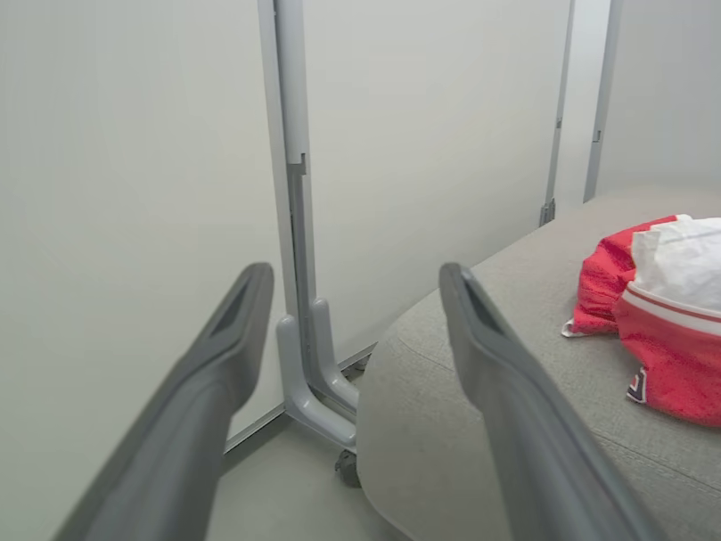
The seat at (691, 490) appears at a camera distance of 30.0 cm.
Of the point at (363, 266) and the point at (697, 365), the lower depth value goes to the point at (697, 365).
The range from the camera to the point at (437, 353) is 46.2 cm.
